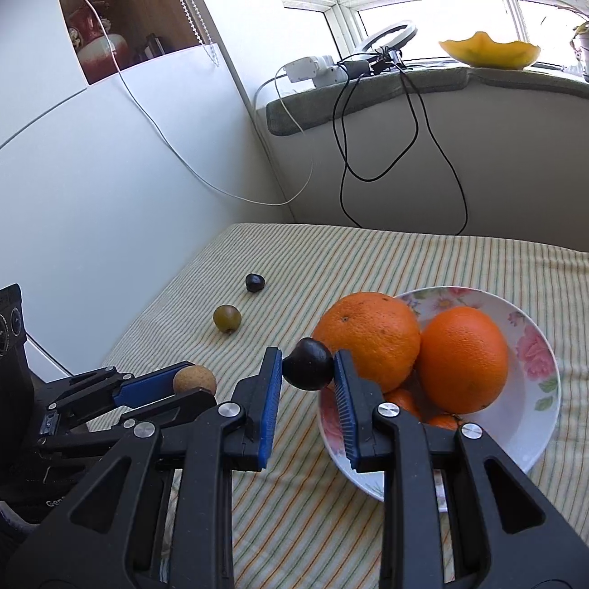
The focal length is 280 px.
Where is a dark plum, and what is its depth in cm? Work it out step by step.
Position in the image: (308, 364)
Opposite edges: (293, 386), (326, 348)
Size in pixels = √((326 − 293)² + (386 − 348)²) = 50 px
Physical size ≈ 2.1 cm
Distance = focal length × physical size / size in pixels = 280 × 2.1 / 50 = 11.8 cm
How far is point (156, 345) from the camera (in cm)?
34.3
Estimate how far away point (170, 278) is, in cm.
46.9
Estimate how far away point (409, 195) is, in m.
0.484
